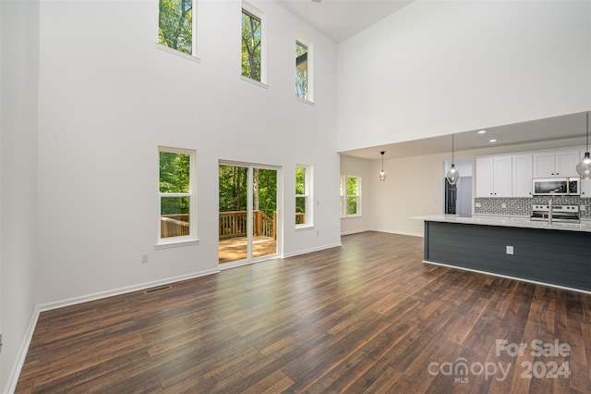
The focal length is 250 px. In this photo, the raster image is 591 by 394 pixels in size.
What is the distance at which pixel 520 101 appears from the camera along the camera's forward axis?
4168mm

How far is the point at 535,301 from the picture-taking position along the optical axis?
3268 millimetres

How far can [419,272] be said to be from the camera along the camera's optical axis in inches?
178

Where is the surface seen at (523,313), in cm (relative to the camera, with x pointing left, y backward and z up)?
(-265, -296, -135)

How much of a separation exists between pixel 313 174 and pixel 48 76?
4.81 meters

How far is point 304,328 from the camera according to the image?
2.61 meters

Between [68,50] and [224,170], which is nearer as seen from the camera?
[68,50]

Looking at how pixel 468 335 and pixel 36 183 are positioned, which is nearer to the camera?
pixel 468 335

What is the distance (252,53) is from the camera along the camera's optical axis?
17.4 feet

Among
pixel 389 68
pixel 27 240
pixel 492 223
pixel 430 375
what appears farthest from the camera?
pixel 389 68

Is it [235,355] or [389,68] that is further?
[389,68]

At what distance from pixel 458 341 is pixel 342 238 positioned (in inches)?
228

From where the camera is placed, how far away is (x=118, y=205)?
353cm

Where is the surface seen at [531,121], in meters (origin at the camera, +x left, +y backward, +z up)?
(-3.83, -4.14, 1.22)

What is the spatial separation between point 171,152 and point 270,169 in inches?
79.5

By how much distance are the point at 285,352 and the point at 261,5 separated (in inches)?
240

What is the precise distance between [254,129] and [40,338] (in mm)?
4112

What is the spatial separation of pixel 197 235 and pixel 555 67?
6199 millimetres

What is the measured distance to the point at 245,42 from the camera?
17.1 ft

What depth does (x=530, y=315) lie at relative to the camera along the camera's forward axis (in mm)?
2893

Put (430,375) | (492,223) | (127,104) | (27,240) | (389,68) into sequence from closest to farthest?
(430,375)
(27,240)
(127,104)
(492,223)
(389,68)

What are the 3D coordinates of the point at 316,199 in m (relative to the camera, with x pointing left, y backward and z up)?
(-0.52, -6.42, -0.06)

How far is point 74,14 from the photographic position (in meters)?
3.20
